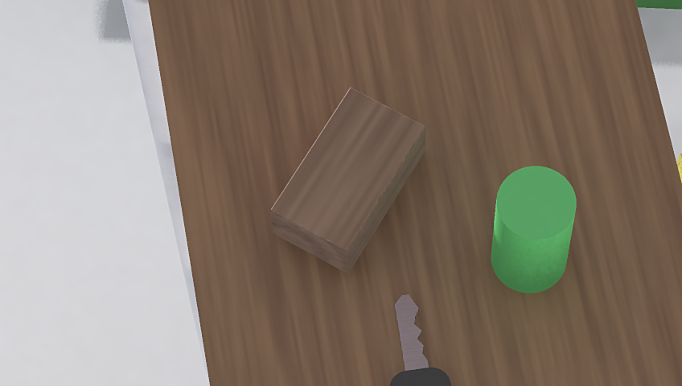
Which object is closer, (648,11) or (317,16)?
(317,16)

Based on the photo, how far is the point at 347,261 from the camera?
2.764ft

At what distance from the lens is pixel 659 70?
1.552m

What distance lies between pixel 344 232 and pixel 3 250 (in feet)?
2.328

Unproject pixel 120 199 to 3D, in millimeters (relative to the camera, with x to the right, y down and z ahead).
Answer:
(-141, 4, 1524)

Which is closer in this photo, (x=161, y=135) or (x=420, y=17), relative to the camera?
(x=420, y=17)

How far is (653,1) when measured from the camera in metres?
1.437

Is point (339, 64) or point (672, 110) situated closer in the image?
point (339, 64)

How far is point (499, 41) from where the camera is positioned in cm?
88.9

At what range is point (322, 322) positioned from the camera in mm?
846

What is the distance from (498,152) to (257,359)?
0.118m

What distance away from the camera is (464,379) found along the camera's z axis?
83.7 cm

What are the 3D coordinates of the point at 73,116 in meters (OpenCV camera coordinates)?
(-0.174, -0.050, 1.548)

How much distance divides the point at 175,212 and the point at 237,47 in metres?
0.235

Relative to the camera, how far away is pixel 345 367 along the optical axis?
839 millimetres

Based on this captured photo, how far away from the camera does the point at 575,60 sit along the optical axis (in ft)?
2.905

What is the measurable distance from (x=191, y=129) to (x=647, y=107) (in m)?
0.168
